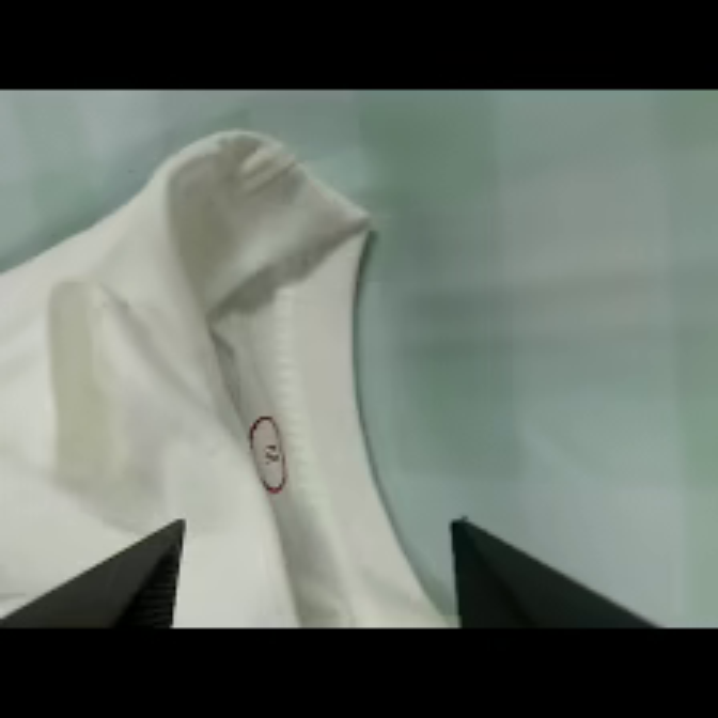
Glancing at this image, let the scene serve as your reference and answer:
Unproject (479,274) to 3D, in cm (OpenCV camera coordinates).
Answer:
(4.7, -3.5, 20.4)

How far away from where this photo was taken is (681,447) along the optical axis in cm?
18.2

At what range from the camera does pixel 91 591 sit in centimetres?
14.4

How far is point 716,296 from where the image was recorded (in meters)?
0.175

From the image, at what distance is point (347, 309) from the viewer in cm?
23.1

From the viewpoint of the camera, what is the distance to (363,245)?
0.224 metres

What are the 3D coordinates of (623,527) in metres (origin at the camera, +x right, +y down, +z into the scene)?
(0.081, 0.033, 0.192)

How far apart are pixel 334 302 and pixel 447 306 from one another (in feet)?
0.127

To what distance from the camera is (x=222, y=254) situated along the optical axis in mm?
242

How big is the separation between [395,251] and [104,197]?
0.126 metres

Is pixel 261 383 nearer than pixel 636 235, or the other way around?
pixel 636 235

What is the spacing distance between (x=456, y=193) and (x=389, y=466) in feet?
0.275

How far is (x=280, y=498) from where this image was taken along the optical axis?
0.252 meters

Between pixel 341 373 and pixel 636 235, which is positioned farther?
pixel 341 373

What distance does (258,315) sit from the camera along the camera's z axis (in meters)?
0.250

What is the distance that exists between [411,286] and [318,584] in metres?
0.105

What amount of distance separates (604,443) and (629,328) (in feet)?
0.100

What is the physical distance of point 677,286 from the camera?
0.584ft

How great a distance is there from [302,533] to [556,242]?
0.124m

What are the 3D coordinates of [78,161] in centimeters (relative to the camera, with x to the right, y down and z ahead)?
(-9.1, -9.2, 28.6)
